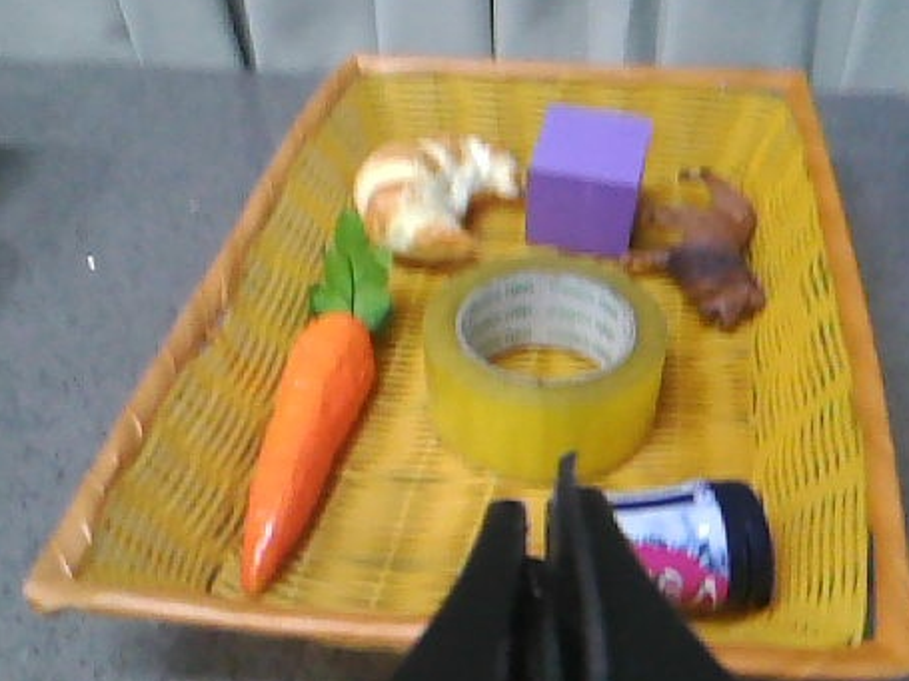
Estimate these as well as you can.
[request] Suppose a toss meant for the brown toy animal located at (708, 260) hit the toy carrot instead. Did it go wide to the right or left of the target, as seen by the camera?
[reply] left
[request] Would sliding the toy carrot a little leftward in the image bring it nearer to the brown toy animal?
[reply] no
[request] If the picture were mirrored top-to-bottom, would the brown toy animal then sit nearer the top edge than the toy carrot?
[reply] no
